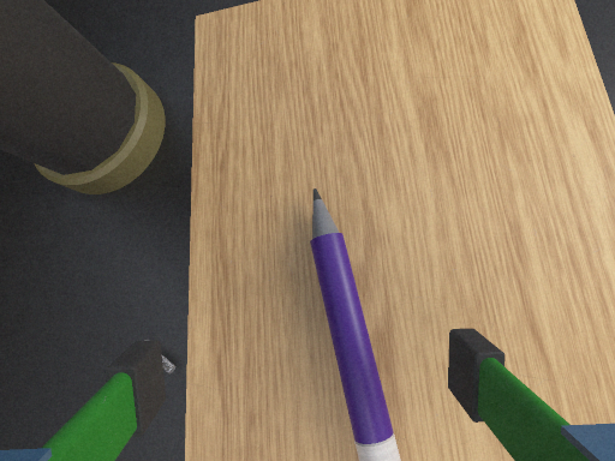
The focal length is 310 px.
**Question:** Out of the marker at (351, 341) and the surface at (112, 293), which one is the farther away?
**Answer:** surface at (112, 293)

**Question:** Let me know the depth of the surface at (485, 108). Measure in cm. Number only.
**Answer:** 17.4

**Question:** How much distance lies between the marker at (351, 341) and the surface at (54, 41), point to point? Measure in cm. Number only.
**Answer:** 19.4

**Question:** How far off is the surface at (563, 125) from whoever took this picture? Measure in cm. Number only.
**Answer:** 16.4

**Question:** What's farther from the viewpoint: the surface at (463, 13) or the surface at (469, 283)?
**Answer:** surface at (463, 13)

